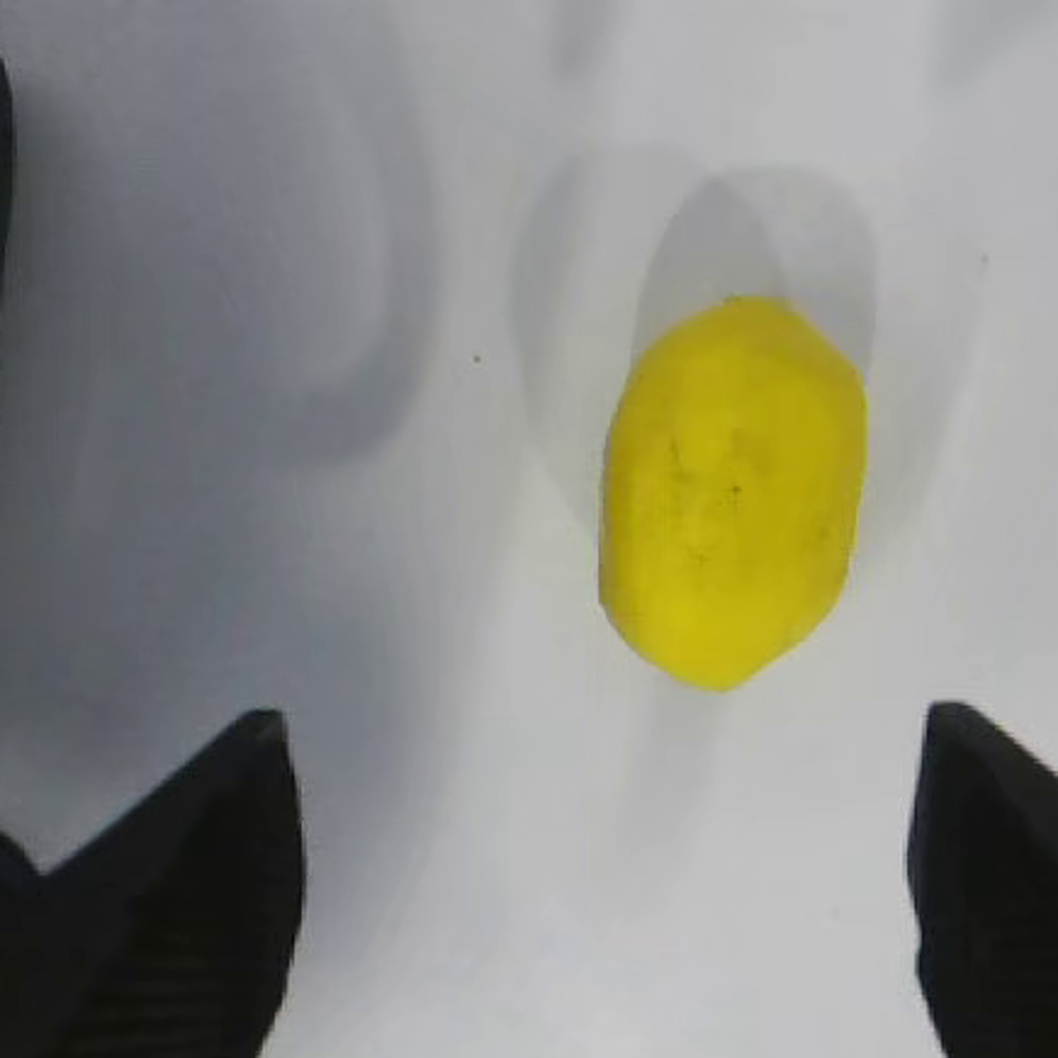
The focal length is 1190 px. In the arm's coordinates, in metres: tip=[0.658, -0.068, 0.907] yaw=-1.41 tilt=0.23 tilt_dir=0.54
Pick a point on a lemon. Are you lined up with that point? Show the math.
Lemon: at (735, 487)
Spot straight below the gripper: (631, 587)
Error right in the picture ≈ 0.016 m
Error up in the picture ≈ 0.019 m
Picture right, in the arm's axes = (cos(yaw), sin(yaw)) = (cos(-1.41), sin(-1.41)) = (0.160, -0.987)
Picture up, in the arm's axes = (-sin(yaw), cos(yaw)) = (0.987, 0.160)
Move = error right · picture right + error up · picture up = 0.016 · (0.160, -0.987) + 0.019 · (0.987, 0.160) = (0.021, -0.013) m
Goal = tip + move = (0.658, -0.068) + (0.021, -0.013) = (0.679, -0.081) m
Distance to move = √(0.021² + (-0.013)²) = 0.025 m
Lined up (within 0.02 m)? 0.025 ≥ 0.02, so no
